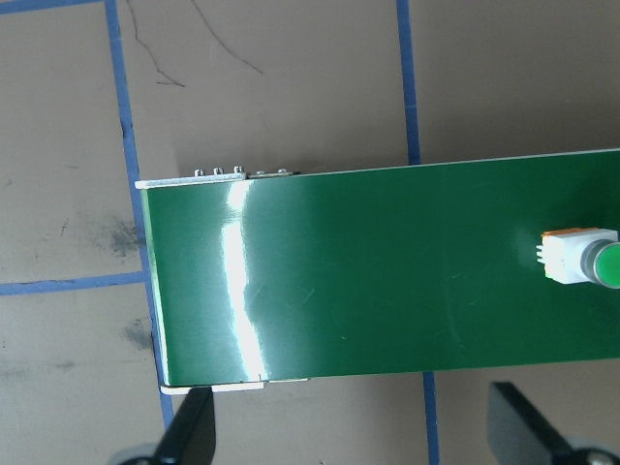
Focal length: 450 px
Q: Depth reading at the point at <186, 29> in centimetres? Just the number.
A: 37.4
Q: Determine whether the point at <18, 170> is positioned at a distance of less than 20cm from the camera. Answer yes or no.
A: No
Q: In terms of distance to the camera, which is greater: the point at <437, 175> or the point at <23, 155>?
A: point at <23, 155>
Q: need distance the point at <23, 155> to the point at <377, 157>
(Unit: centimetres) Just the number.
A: 30.8
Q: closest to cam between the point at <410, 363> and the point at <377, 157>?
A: point at <410, 363>
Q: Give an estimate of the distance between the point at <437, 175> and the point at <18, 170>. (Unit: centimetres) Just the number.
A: 35.5
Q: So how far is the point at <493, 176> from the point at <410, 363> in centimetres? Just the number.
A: 14.7
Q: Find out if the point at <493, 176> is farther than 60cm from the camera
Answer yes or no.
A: No
